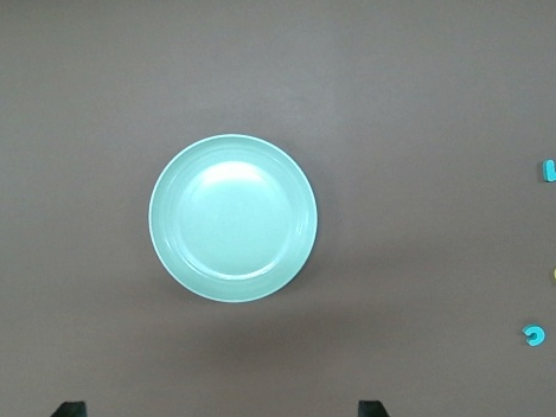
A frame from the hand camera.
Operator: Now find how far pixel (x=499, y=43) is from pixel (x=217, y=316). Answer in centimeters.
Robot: 46.3 centimeters
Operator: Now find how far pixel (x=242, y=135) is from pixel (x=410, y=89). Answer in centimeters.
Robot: 20.5 centimeters
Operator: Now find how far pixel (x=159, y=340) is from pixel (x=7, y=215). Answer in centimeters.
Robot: 24.6 centimeters
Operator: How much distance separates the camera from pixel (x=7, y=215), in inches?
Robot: 21.7 inches
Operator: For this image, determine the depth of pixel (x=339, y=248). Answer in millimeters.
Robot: 563 millimeters
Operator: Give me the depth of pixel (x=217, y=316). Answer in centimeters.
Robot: 56.6 centimeters
